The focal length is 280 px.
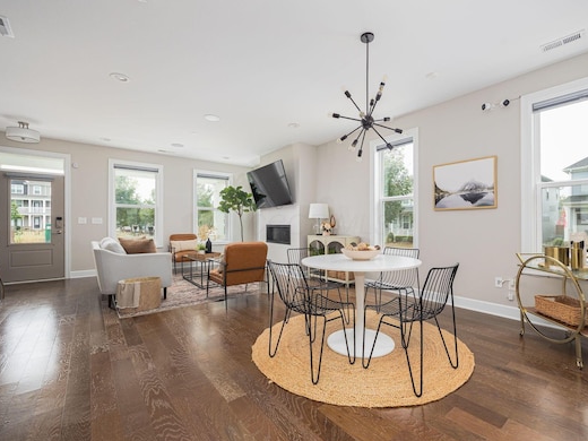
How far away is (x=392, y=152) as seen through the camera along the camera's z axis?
14.5ft

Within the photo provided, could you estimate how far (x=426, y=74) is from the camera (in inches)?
117

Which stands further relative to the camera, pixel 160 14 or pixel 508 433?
pixel 160 14

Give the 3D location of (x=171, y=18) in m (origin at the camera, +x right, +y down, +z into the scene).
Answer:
(-0.95, -1.59, 2.36)

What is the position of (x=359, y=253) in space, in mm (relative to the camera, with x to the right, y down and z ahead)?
(550, 276, 2304)

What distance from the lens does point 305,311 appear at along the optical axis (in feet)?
6.79

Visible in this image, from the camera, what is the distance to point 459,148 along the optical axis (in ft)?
11.2

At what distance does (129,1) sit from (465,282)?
13.9 ft

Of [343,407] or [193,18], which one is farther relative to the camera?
[193,18]

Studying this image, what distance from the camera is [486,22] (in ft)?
7.08

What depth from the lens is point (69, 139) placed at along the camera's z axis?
5931 millimetres

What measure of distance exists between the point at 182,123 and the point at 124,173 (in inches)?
106

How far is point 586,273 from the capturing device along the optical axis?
2063 mm

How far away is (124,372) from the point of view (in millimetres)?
2163

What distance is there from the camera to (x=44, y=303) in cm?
412

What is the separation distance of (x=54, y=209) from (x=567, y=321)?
773 cm

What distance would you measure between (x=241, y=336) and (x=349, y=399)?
1356mm

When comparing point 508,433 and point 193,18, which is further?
point 193,18

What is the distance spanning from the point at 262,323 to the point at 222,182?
554 cm

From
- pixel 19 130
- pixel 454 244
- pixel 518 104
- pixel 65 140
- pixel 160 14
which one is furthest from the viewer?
pixel 65 140

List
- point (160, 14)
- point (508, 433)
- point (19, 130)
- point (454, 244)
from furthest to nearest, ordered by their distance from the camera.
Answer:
point (19, 130), point (454, 244), point (160, 14), point (508, 433)

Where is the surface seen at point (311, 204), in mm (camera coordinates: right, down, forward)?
(383, -324, 5649)

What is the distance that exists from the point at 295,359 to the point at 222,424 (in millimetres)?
767
